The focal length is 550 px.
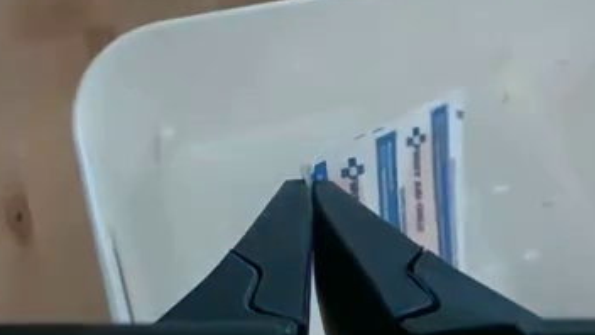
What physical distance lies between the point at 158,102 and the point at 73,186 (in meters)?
0.06

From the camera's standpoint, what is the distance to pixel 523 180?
0.755ft

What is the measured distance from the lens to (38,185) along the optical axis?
189 millimetres

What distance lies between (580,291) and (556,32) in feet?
0.33

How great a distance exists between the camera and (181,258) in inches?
7.54

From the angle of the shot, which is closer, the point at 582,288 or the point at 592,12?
the point at 592,12

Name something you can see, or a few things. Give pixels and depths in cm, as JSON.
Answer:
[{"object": "white plastic bin", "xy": [543, 53], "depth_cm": 22.1}, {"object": "blue-striped white packet", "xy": [411, 175], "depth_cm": 21.7}]

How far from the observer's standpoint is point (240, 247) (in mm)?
77

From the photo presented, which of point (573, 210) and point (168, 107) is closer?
point (168, 107)

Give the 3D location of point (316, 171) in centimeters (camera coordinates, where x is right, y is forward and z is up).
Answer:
(0.7, 20.9, -0.1)

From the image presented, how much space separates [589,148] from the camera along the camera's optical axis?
0.22m

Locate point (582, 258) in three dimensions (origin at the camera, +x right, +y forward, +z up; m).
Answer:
(0.111, 0.225, -0.035)

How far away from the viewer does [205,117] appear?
18.6cm

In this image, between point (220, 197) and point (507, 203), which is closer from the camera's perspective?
point (220, 197)

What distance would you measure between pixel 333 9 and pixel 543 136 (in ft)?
0.43

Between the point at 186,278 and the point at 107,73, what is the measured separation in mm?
89

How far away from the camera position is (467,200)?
0.22m

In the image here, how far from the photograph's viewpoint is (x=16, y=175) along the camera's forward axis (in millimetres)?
189
